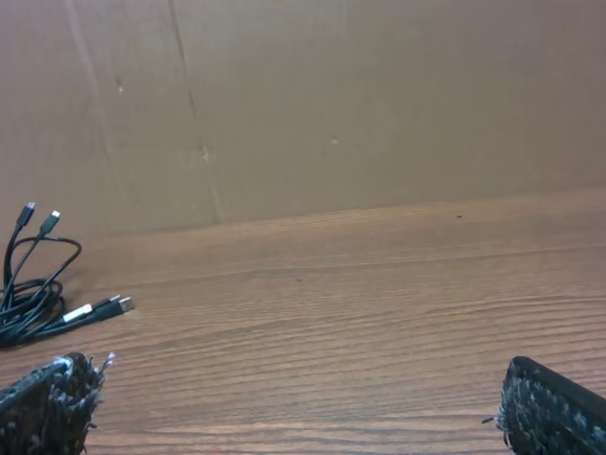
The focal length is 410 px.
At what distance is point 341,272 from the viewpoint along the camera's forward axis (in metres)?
0.475

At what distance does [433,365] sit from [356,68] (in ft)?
1.276

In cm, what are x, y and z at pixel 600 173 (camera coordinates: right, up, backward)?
(42.9, 7.7, -58.2)

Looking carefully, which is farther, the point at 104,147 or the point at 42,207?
the point at 42,207

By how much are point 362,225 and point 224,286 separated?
212mm

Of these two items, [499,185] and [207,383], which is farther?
[499,185]

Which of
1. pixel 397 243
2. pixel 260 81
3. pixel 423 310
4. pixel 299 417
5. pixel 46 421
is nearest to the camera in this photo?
pixel 46 421

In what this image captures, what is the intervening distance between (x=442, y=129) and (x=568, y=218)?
7.81 inches

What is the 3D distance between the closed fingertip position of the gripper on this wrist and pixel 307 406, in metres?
0.240

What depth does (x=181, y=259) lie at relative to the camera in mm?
554

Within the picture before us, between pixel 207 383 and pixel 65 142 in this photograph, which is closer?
pixel 207 383

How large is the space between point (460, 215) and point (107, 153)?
519 millimetres

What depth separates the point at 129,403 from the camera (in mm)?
337

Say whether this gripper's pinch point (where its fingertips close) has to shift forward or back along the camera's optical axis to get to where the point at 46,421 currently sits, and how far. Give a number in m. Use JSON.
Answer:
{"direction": "back", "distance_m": 0.019}

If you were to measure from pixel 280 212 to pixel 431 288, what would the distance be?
28.2 centimetres

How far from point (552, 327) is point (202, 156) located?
0.483 m

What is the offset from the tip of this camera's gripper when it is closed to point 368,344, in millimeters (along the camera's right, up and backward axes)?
(57, -69, -267)

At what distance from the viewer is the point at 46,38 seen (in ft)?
1.801

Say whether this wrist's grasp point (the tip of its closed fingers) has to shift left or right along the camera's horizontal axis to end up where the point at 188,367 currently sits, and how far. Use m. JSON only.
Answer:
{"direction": "left", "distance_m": 0.103}

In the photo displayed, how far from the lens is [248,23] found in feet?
1.734

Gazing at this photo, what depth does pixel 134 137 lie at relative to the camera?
59.8cm

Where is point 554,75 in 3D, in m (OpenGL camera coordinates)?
(0.332, 0.200, -0.531)

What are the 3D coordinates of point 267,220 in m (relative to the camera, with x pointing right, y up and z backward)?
(-0.056, 0.011, -0.637)

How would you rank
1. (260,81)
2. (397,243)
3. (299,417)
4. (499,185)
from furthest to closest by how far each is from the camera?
(499,185) → (260,81) → (397,243) → (299,417)

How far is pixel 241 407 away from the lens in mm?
319

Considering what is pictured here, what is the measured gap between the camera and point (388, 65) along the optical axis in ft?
1.769

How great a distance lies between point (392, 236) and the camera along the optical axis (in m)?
0.536
